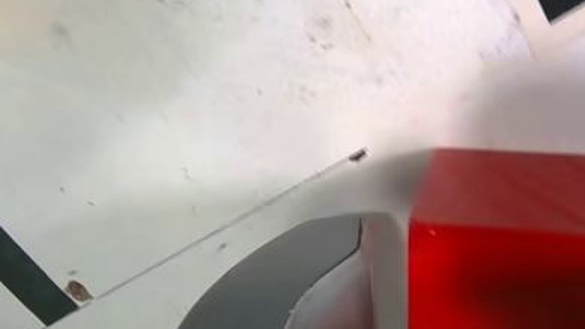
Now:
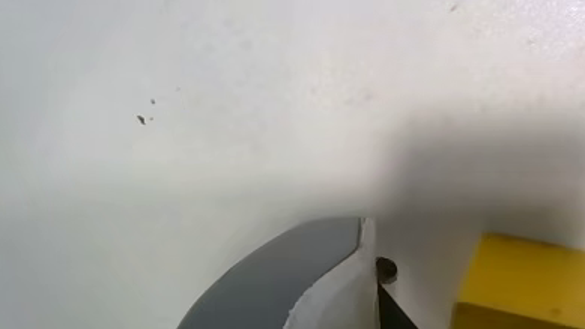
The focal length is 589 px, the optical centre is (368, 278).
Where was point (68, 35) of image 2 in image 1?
out of view
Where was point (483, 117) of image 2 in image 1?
out of view
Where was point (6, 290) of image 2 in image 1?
out of view
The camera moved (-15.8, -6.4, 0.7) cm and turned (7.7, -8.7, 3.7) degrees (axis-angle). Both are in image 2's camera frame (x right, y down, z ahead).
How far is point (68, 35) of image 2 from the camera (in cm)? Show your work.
Same point in image 1: out of view, so can't triangulate
Depth ≈ 17.4 cm
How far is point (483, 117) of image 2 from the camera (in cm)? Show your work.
Same point in image 1: out of view, so can't triangulate
Depth ≈ 14.8 cm
